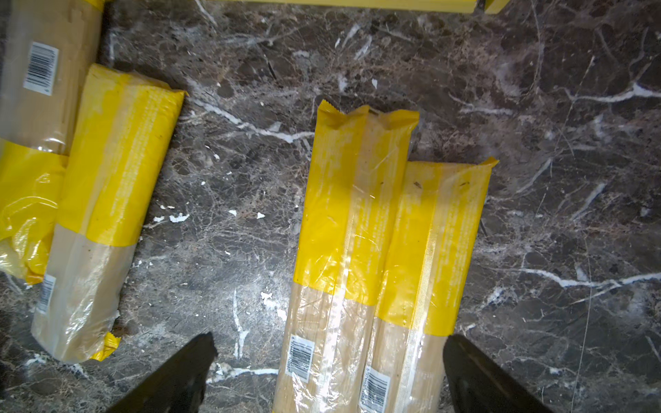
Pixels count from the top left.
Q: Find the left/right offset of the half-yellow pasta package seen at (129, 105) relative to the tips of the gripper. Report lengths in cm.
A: 17.6 cm to the left.
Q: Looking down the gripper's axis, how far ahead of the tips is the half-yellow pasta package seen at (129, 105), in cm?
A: Approximately 15.7 cm.
